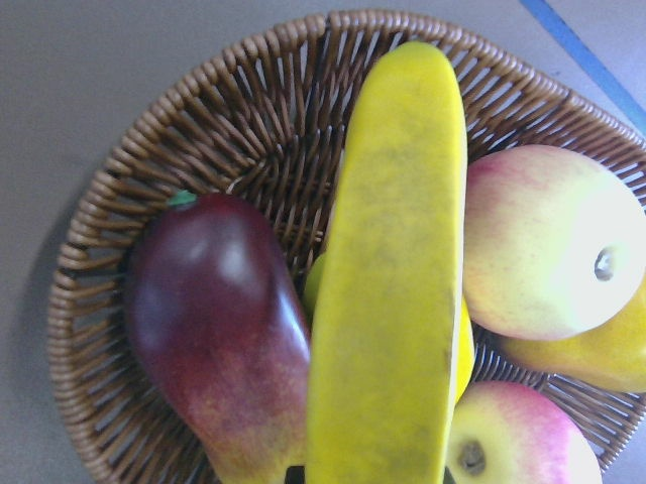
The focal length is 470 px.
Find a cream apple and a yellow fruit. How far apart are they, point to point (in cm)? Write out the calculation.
Cream apple: pixel (555, 226), depth ≈ 16.6 cm
Yellow fruit: pixel (387, 317), depth ≈ 11.5 cm
Offset across the image ≈ 7.1 cm
Depth offset = 16.6 - 11.5 = 5.1 cm
Total distance = √(offset across the image² + depth offset²) = √(7.1² + 5.1²) = 8.7 cm
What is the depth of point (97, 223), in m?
0.141
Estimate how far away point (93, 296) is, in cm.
15.1
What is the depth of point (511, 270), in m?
0.173
